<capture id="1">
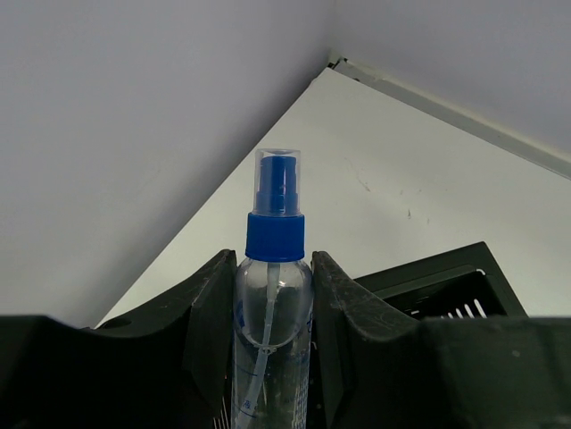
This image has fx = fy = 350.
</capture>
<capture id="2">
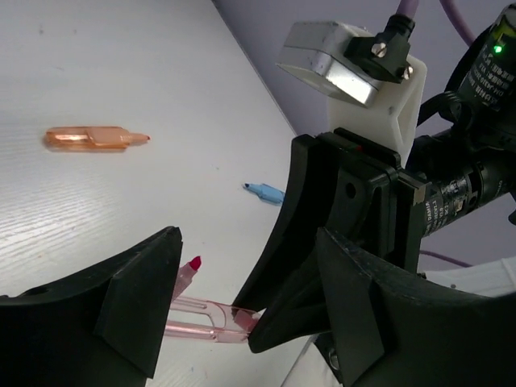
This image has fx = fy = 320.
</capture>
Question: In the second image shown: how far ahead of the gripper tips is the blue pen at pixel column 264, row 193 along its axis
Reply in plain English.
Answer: The along-axis distance from the fingertips to the blue pen at pixel column 264, row 193 works out to 9.7in.

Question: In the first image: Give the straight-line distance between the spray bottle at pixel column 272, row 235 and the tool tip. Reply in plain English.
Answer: The spray bottle at pixel column 272, row 235 is located 1.0in from the end effector's fingertips.

